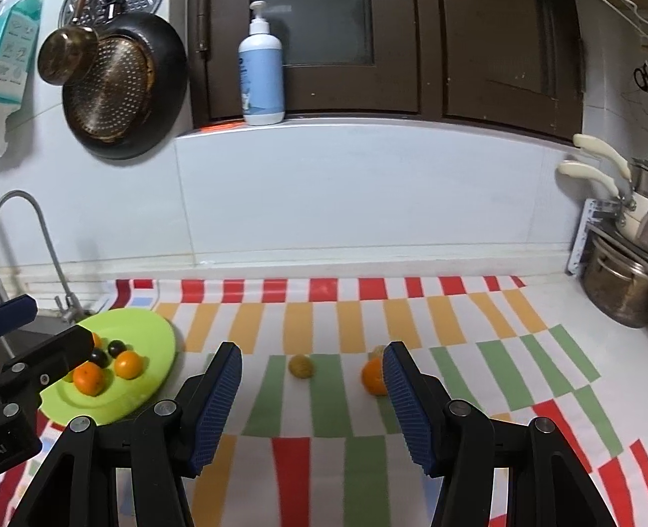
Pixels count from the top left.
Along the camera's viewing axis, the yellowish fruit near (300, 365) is 314 mm out.
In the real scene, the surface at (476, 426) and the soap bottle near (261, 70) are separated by 428 mm, point to point.
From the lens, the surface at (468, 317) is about 408 mm away.
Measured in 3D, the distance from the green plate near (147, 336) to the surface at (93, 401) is 122 mm.
